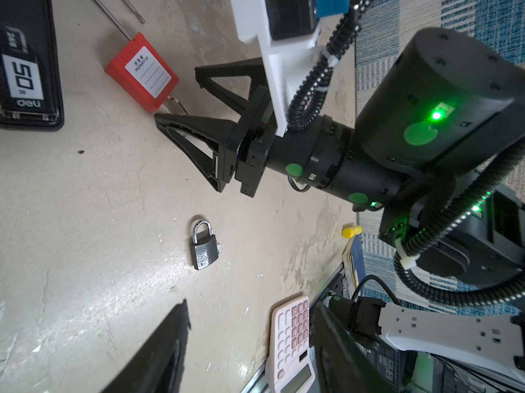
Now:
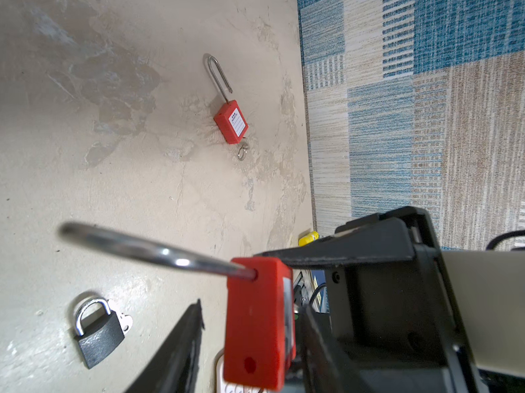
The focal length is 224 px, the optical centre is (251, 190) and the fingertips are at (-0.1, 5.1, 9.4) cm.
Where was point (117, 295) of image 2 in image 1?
[214, 224]
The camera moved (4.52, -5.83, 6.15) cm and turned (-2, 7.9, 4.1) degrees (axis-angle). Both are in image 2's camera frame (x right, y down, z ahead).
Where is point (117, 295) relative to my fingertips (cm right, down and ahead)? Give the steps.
In image 1: (214, 224)
Lens distortion: small
Corrected for the turn = (214, 224) rotated by (2, -7.9, -4.1) degrees = (184, 221)
Parallax in y = 221 − 295 = -74 px
Pixels from centre = 221 − 190 = 31 px
Depth = (focal length × move down − pixels from centre × move ahead) / parallax = (224 × (-5.83) − 31 × 6.15) / (-74) = (-1305.92 − 190.65) / (-74) = -1496.57 / (-74) = 20.2 cm
Right of the camera ≈ -12.1 cm
Down from the camera ≈ 9.0 cm
Offset = (right, down, depth) − fingertips = (-12.1, 9.0, 20.2) − (-0.1, 5.1, 9.4) = (-12.0, 3.9, 10.8) cm
If I closed now, would that point be between the fingertips? no
